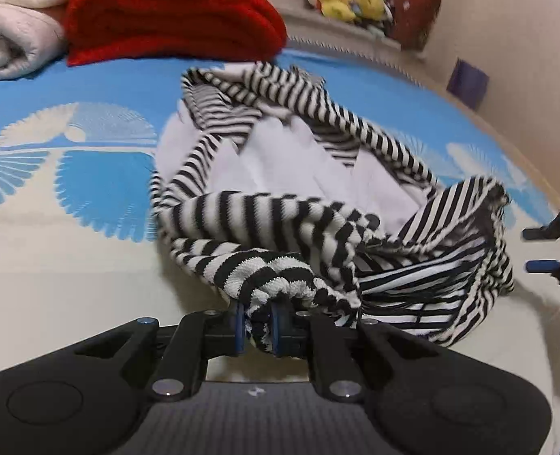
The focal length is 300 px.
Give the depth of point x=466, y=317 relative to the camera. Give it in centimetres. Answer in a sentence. That's 21.0 centimeters.
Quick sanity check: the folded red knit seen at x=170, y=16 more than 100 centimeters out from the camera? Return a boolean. False
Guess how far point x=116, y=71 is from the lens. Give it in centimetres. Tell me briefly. Depth: 43.2 centimeters.
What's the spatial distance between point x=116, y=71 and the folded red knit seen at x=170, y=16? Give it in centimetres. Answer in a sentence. My estimate is 26.8 centimeters.
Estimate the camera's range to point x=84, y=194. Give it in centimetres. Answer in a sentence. It's about 21.3 centimeters away.
